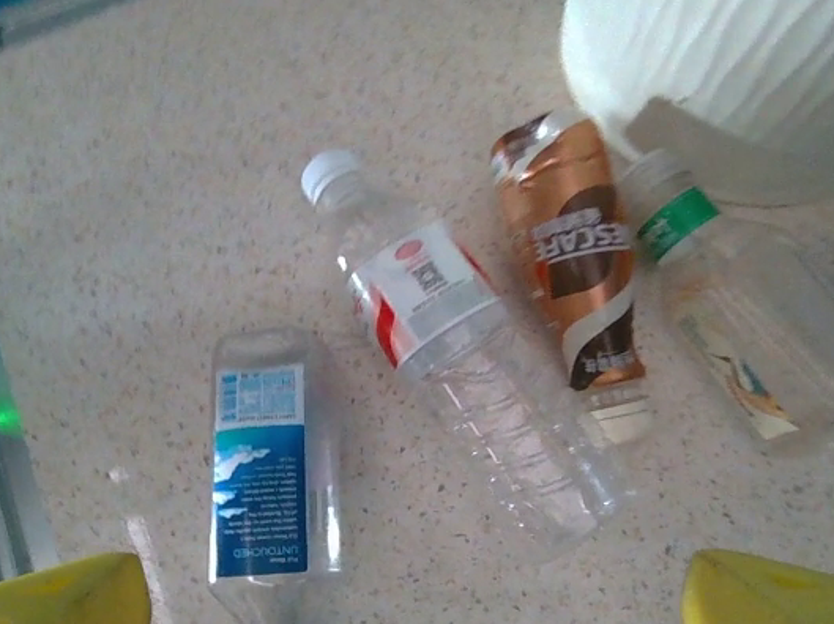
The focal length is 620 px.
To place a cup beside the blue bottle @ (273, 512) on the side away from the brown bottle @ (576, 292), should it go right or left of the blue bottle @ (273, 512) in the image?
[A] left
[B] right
A
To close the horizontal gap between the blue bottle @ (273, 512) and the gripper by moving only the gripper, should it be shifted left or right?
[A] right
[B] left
B
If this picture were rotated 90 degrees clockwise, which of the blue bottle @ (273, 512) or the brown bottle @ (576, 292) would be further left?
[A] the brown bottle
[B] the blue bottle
B
